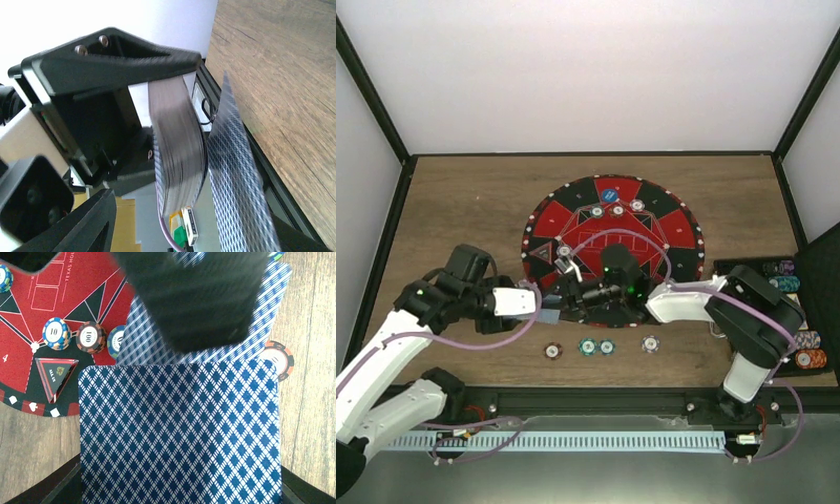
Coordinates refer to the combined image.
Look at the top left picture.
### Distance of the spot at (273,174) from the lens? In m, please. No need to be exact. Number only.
0.27

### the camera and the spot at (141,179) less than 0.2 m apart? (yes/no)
Yes

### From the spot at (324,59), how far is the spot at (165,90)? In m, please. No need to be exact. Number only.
0.19

